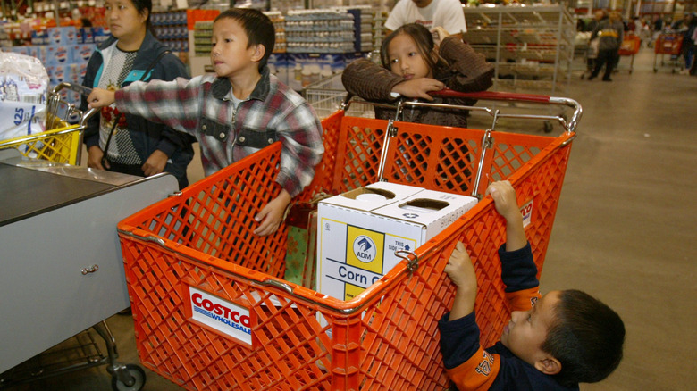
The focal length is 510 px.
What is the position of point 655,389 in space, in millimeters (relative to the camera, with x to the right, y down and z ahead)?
(1261, 798, 2090)

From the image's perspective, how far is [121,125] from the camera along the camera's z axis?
8.21 feet

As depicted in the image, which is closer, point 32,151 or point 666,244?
point 32,151

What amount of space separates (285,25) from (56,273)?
647cm

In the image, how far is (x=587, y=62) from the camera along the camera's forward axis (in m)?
14.7

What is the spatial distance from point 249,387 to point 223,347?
0.11 meters

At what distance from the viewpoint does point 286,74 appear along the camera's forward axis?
736cm

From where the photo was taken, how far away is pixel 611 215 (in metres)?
4.02

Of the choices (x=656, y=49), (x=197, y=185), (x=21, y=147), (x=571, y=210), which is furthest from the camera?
(x=656, y=49)

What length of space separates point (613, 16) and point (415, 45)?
499 inches

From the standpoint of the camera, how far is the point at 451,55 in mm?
2359

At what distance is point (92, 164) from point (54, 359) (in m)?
0.94

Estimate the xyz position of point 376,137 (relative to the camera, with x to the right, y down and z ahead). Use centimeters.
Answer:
(13, -28, 240)

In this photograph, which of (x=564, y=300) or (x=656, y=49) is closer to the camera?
(x=564, y=300)

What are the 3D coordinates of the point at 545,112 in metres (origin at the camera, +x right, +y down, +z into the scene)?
(3.14, -1.32, 8.11)

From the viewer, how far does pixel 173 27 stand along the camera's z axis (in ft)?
27.4

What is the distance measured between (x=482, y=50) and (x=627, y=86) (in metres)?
6.26

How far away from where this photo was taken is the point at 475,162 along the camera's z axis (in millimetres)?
2189

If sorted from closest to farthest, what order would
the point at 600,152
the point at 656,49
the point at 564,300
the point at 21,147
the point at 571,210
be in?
the point at 564,300, the point at 21,147, the point at 571,210, the point at 600,152, the point at 656,49

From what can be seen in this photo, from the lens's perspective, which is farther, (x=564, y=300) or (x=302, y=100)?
(x=302, y=100)

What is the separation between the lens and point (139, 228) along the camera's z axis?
1.26 metres

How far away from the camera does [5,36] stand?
9.46 meters

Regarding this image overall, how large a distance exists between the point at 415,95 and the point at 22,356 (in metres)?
1.67
